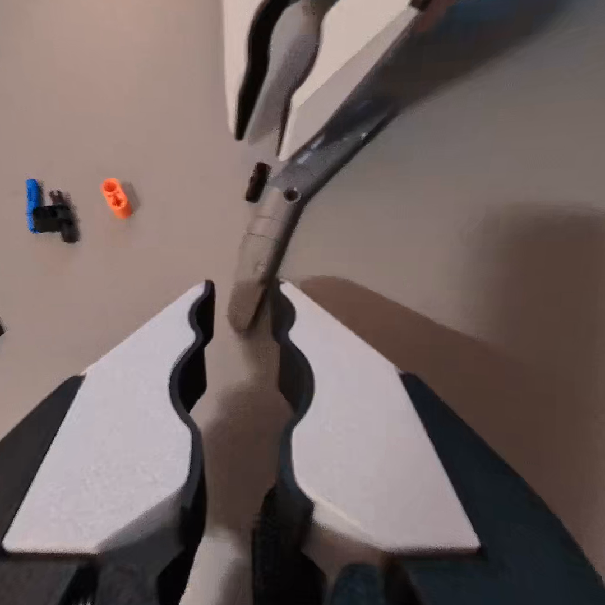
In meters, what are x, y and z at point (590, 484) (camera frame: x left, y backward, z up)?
(-0.093, -0.160, -0.061)

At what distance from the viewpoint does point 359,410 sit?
0.09 meters

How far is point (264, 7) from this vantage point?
0.15m

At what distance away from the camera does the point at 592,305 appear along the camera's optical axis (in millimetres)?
178

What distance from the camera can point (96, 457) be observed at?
0.07 meters

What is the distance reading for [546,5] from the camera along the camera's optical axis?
21.7cm

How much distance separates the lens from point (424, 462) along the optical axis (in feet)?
0.25

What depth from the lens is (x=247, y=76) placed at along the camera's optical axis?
16.3 centimetres

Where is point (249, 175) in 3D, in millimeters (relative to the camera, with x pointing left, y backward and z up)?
(24, -191, 52)

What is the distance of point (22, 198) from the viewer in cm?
18.5

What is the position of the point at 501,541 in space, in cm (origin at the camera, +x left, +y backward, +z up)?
(-2.7, -6.5, -3.4)

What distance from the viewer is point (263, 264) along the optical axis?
17.3 cm
